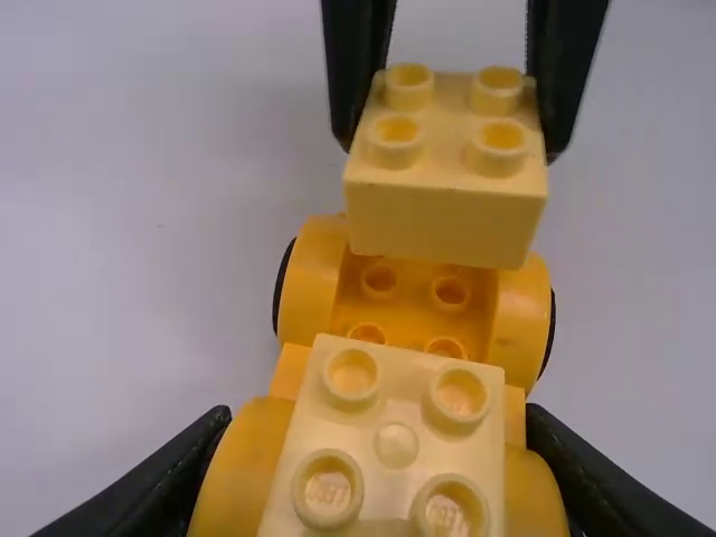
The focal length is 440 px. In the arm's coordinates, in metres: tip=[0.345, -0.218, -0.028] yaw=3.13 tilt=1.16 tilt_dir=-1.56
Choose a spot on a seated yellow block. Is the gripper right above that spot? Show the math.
Seated yellow block: at (394, 440)
Where the gripper would land: (369, 431)
Error right in the picture: about 0.005 m
Error up in the picture: about -0.013 m
Picture right, in the arm's axes = (cos(yaw), sin(yaw)) = (cos(3.13), sin(3.13)) = (-1.000, 0.012)
Picture up, in the arm's axes = (-sin(yaw), cos(yaw)) = (-0.012, -1.000)
Move = error right * picture right + error up * picture up = 0.005 * (-1.000, 0.012) + (-0.013) * (-0.012, -1.000) = (-0.005, 0.013) m
Goal = tip + move = (0.345, -0.218) + (-0.005, 0.013) = (0.340, -0.205) m
Distance to move = sqrt((-0.005)^2 + 0.013^2) = 0.014 m
Lined up (within 0.02 m)? 0.014 < 0.02, so yes
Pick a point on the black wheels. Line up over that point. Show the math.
Black wheels: at (550, 340)
Where the gripper would land: (369, 431)
Error right in the picture: about 0.041 m
Error up in the picture: about 0.015 m
Picture right, in the arm's axes = (cos(yaw), sin(yaw)) = (cos(3.13), sin(3.13)) = (-1.000, 0.012)
Picture up, in the arm's axes = (-sin(yaw), cos(yaw)) = (-0.012, -1.000)
Move = error right * picture right + error up * picture up = 0.041 * (-1.000, 0.012) + 0.015 * (-0.012, -1.000) = (-0.041, -0.015) m
Goal = tip + move = (0.345, -0.218) + (-0.041, -0.015) = (0.304, -0.233) m
Distance to move = sqrt((-0.041)^2 + (-0.015)^2) = 0.044 m
Lined up before moving (within 0.02 m)? 0.044 >= 0.02, so no
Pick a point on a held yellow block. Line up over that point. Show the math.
Held yellow block: at (442, 219)
Where the gripper would land: (369, 431)
Error right in the picture: about 0.014 m
Error up in the picture: about 0.019 m
Picture right, in the arm's axes = (cos(yaw), sin(yaw)) = (cos(3.13), sin(3.13)) = (-1.000, 0.012)
Picture up, in the arm's axes = (-sin(yaw), cos(yaw)) = (-0.012, -1.000)
Move = error right * picture right + error up * picture up = 0.014 * (-1.000, 0.012) + 0.019 * (-0.012, -1.000) = (-0.014, -0.019) m
Goal = tip + move = (0.345, -0.218) + (-0.014, -0.019) = (0.331, -0.237) m
Distance to move = sqrt((-0.014)^2 + (-0.019)^2) = 0.024 m
Lined up before moving (within 0.02 m)? 0.024 >= 0.02, so no
